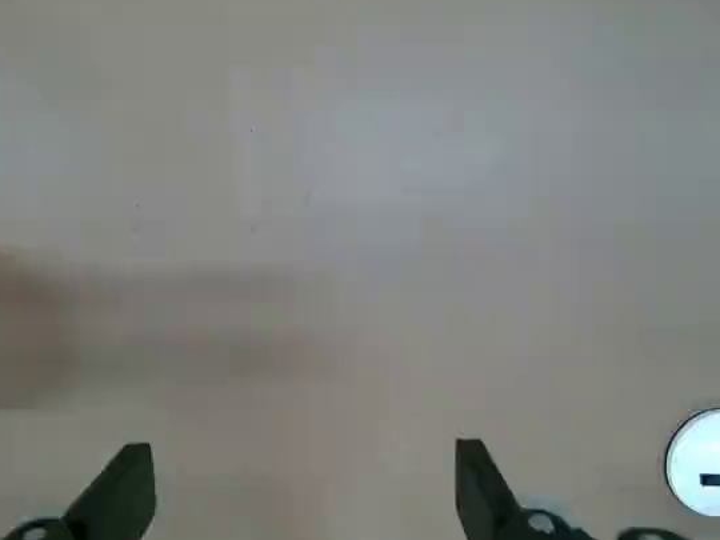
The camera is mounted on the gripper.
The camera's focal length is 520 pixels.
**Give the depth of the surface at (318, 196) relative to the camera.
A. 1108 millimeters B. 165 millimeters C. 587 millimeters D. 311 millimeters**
C.

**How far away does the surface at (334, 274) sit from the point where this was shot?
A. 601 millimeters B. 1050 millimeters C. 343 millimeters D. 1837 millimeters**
A.

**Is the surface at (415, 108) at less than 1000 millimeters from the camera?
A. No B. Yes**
B.

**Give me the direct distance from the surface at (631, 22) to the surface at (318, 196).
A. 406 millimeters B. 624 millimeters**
A.

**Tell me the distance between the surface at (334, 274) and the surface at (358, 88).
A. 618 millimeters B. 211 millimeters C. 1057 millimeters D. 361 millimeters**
B.

